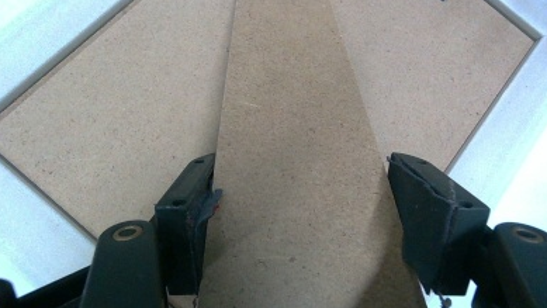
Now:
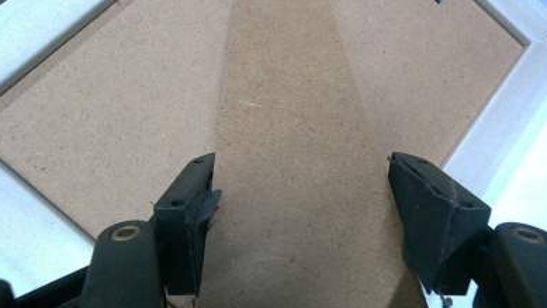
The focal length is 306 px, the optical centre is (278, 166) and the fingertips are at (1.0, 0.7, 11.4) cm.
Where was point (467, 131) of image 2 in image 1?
[477, 128]
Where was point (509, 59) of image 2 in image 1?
[520, 54]
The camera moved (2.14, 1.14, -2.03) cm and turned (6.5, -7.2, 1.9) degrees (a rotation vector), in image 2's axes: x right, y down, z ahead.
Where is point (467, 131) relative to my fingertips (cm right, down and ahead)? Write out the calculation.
In image 1: (477, 128)
Lens distortion: small
Without the rotation = (477, 128) rotated by (-6.5, 7.2, -1.9) degrees = (534, 153)
Disparity in x = 534 - 467 = 67 px
Pixels from centre = 534 - 278 = 256 px
Depth = (focal length * move right - pixels from centre * move ahead) / disparity = (306 * 2.14 - 256 * (-2.03)) / 67 = (654.84 - (-519.68)) / 67 = 1174.52 / 67 = 17.5 cm
Right of the camera = (x - centre x) * depth / focal length = (467 - 278) * 17.5 / 306 = 10.8 cm
Down from the camera = (y - centre y) * depth / focal length = (131 - 166) * 17.5 / 306 = -2.0 cm
From the fingertips = (right, down, depth) - fingertips = (10.8, -2.0, 17.5) - (1.0, 0.7, 11.4) = (9.8, -2.7, 6.1) cm
Between the fingers? no
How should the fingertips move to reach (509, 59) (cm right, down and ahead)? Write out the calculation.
In image 1: (520, 54)
Lens distortion: small
Without the rotation = (520, 54) rotated by (-6.5, 7.2, -1.9) degrees = (575, 72)
Disparity in x = 575 - 509 = 66 px
Pixels from centre = 575 - 278 = 297 px
Depth = (focal length * move right - pixels from centre * move ahead) / disparity = (306 * 2.14 - 297 * (-2.03)) / 66 = (654.84 - (-602.91)) / 66 = 1257.75 / 66 = 19.1 cm
Right of the camera: about 14.6 cm
Down from the camera: about -6.7 cm
From the fingertips = (right, down, depth) - fingertips = (14.6, -6.7, 19.1) - (1.0, 0.7, 11.4) = (13.6, -7.4, 7.7) cm
Between the fingers? no
